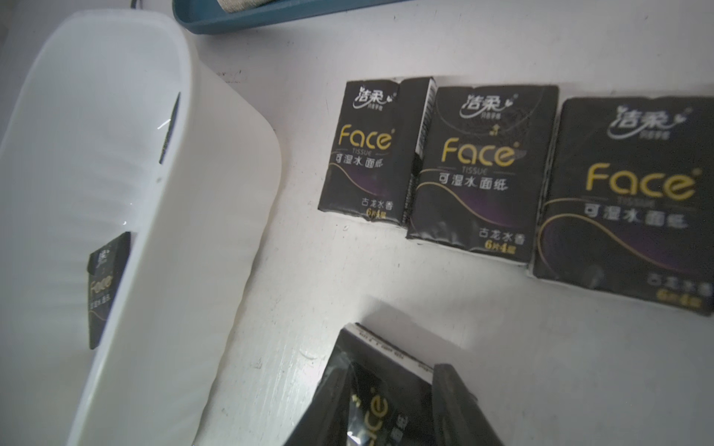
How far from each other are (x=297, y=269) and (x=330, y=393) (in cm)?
7.5

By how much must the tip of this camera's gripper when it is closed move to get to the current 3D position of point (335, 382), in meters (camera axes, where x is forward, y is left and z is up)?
(-0.013, 0.013, 0.004)

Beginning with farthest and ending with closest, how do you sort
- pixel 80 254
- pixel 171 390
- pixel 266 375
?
pixel 80 254 → pixel 266 375 → pixel 171 390

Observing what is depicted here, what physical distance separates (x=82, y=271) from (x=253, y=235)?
0.509 feet

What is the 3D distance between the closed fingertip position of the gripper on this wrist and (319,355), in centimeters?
4.5

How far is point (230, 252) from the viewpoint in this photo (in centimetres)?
12.5

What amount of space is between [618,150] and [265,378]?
18.3 cm

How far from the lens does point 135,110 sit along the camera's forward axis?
0.175m

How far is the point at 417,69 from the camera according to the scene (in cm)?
13.1

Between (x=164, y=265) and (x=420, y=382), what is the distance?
10.3cm

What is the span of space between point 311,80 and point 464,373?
17.1cm

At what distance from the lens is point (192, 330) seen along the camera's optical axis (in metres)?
0.117

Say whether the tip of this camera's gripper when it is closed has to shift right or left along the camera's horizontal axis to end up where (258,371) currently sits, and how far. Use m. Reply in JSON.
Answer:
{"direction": "left", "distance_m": 0.065}

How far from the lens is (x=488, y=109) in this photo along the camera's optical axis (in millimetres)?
95

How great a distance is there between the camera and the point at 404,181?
0.337ft

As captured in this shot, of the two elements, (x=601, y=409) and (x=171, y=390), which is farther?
(x=171, y=390)

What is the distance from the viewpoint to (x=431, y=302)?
113 mm

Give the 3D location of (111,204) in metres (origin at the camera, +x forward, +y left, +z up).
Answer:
(0.183, 0.192, 0.019)

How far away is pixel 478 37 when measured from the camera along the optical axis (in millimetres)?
122

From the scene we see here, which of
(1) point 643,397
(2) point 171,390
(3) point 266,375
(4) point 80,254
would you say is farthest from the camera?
(4) point 80,254

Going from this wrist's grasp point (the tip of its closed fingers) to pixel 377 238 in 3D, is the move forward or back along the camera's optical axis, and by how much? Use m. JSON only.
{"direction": "forward", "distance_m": 0.032}

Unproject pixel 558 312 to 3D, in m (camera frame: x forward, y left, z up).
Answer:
(0.097, -0.072, -0.029)

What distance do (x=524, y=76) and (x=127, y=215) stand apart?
0.274 meters

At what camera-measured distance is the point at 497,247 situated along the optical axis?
0.089 meters

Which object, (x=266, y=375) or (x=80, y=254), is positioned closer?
(x=266, y=375)

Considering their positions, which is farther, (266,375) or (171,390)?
(266,375)

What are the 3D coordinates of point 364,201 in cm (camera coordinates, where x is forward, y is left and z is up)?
(10.7, 0.3, 1.2)
